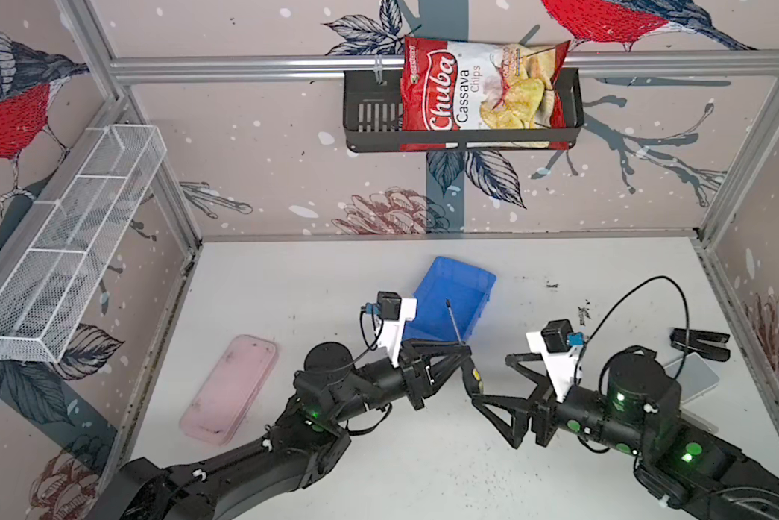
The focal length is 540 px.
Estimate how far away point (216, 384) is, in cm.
97.9
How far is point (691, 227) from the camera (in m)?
1.273
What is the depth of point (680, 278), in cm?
116.7
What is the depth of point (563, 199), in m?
1.213
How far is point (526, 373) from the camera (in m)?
0.750
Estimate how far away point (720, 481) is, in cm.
53.7
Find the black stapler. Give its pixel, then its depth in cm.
(705, 344), 102.1 cm
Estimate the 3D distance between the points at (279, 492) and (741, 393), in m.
0.833
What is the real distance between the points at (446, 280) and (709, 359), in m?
0.524
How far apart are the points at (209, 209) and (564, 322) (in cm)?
89.7
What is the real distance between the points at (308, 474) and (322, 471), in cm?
2.7
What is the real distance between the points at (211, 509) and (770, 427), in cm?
92.3
